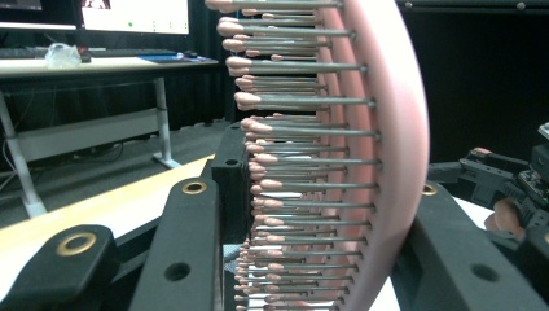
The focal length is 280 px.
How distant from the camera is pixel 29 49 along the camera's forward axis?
1.18 meters

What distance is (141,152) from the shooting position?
2.05m

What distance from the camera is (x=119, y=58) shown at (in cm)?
130.8

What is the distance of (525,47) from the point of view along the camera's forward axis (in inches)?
34.05

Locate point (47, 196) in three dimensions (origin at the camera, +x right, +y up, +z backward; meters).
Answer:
(-1.221, -0.218, -1.497)

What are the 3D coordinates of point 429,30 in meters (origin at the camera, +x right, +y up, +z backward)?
(0.555, 0.449, -1.000)

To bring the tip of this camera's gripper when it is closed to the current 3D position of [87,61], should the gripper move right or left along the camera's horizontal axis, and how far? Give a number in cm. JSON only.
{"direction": "left", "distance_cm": 77.2}

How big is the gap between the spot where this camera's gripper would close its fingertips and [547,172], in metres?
0.29

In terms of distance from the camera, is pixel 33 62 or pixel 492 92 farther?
pixel 33 62

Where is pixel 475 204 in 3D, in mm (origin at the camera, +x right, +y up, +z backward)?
(220, -53, -305)

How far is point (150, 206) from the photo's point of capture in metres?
0.44

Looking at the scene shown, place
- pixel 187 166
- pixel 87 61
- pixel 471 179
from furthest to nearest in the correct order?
1. pixel 87 61
2. pixel 187 166
3. pixel 471 179

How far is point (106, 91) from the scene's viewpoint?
1724 mm

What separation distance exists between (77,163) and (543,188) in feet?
7.23

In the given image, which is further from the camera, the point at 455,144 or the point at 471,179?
the point at 455,144

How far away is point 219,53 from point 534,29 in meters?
1.96

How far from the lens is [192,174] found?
57.0cm

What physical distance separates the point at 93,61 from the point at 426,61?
135.0cm

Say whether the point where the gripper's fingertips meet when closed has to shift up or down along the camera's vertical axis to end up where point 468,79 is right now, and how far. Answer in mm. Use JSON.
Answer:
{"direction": "up", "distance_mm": 264}

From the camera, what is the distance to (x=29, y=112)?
1460 millimetres

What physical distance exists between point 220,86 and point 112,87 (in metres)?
0.97

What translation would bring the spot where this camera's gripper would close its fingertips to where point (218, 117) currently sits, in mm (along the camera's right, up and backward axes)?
(-539, 362, -2531)

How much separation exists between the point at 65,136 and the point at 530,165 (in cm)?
178.5

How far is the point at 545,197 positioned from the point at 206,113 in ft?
8.12

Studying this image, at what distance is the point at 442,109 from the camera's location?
1.03 metres

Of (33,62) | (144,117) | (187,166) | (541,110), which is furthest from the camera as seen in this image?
(144,117)

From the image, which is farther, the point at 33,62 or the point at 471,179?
the point at 33,62
